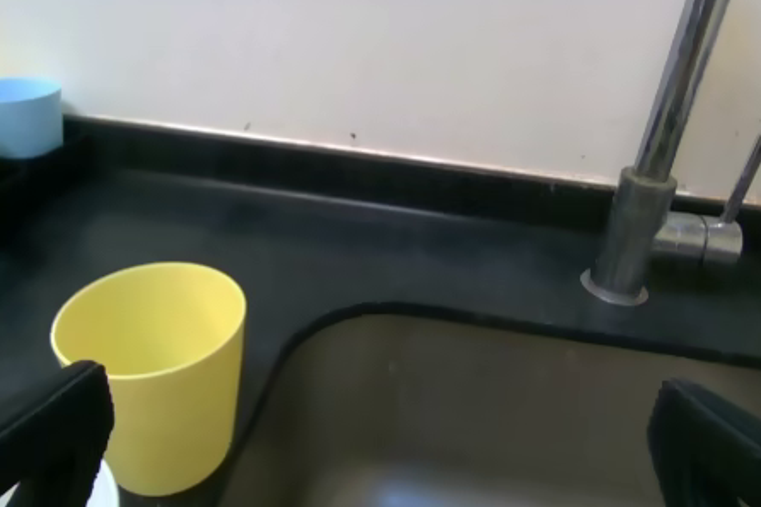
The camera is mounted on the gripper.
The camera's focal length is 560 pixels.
<question>Told to pick the object farther right in the photo, which should the robot choose: the yellow cup seen at (152,321) or the faucet seen at (649,229)?
[A] the yellow cup
[B] the faucet</question>
<answer>[B] the faucet</answer>
<question>If the faucet seen at (649,229) were pushed directly away from the centre of the photo, which way would it move in the image, right or left?
[A] right
[B] left</question>
<answer>[A] right</answer>
